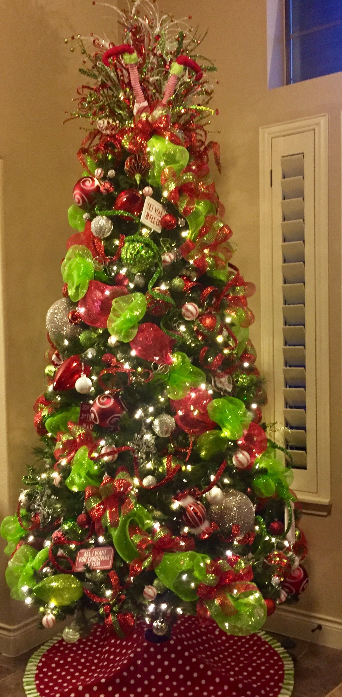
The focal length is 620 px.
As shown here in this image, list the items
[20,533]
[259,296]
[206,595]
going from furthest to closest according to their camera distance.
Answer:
1. [259,296]
2. [20,533]
3. [206,595]

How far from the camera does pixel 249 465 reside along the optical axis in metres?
2.10

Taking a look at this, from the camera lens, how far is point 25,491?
2.30 m

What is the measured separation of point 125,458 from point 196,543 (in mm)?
379

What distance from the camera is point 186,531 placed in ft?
6.70

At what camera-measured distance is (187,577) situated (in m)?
1.95

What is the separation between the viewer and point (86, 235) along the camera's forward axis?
2232 mm

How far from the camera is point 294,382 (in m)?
2.69

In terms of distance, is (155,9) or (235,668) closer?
(235,668)

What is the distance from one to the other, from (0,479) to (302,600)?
4.60ft

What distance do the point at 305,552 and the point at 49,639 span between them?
120 centimetres

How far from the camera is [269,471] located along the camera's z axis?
2.24m

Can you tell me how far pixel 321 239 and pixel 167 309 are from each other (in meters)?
0.83

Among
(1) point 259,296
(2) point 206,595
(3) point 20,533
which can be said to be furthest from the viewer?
(1) point 259,296

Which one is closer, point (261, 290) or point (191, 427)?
point (191, 427)

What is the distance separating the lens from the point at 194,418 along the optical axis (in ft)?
6.70

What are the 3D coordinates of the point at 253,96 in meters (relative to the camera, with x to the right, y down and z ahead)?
(0.36, -1.11, 2.74)

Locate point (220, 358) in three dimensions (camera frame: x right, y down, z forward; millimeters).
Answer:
(173, 35, 2168)

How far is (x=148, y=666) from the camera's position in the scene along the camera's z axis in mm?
2240

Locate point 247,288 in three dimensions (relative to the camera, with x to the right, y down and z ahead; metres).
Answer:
(0.29, -0.23, 2.37)

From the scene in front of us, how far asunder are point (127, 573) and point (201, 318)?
91cm

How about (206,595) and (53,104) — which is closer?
(206,595)

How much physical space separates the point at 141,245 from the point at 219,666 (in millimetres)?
1605
